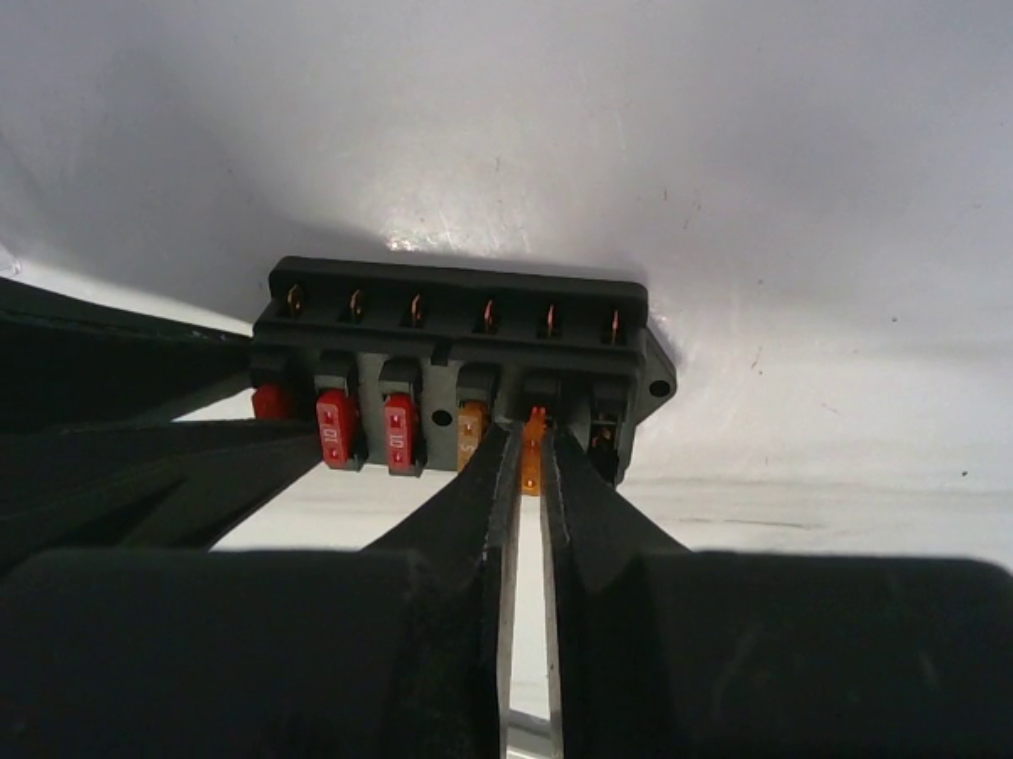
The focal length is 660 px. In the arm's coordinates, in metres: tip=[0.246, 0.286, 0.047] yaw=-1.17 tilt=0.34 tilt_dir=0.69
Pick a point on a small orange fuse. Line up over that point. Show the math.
Small orange fuse: at (535, 426)
Spot straight below the gripper: (535, 360)
Gap right in the image ≈ 0.005 m
Gap up in the image ≈ 0.006 m, ignoring height (the point only appears below the landing spot because of the viewpoint)
Image right, in the arm's axes = (cos(yaw), sin(yaw)) = (cos(-1.17), sin(-1.17)) = (0.390, -0.921)
Image up, in the arm's axes = (-sin(yaw), cos(yaw)) = (0.921, 0.390)
Move = gap right · image right + gap up · image up = 0.005 · (0.390, -0.921) + 0.006 · (0.921, 0.390) = (0.007, -0.002) m
New position = tip + move = (0.246, 0.286) + (0.007, -0.002) = (0.253, 0.284) m
Length of the move = √(0.007² + (-0.002)²) = 0.007 m
Lined up before the move (within 0.02 m)? 0.007 < 0.02, so yes
